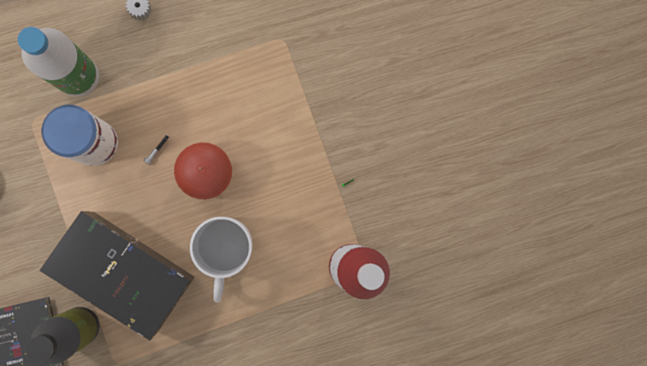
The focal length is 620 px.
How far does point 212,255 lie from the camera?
2.886 ft

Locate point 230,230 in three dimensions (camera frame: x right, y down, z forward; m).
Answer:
(-0.134, 0.068, 0.884)

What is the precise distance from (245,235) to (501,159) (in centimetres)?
40.3

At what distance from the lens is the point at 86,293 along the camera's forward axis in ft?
2.632

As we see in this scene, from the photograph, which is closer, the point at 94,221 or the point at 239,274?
the point at 94,221

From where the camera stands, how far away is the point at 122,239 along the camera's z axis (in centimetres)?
81.1

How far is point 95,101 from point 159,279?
27.7 centimetres

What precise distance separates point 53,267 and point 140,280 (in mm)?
111

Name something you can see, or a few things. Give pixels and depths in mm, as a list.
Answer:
- can (78, 136): 757 mm
- bolt (156, 151): 875 mm
- mug (220, 249): 881 mm
- bottle (359, 271): 736 mm

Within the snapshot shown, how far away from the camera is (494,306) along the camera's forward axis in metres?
0.921

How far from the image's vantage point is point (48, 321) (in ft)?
2.466

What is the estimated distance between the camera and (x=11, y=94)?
87.1 centimetres

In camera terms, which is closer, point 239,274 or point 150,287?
point 150,287

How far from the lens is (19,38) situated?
70.5 centimetres

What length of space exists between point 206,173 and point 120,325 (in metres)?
0.254

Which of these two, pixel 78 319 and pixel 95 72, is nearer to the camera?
pixel 78 319

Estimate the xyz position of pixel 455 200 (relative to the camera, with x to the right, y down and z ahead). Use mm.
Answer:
(199, 27, 925)

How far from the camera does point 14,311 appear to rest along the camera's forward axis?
83.8 cm
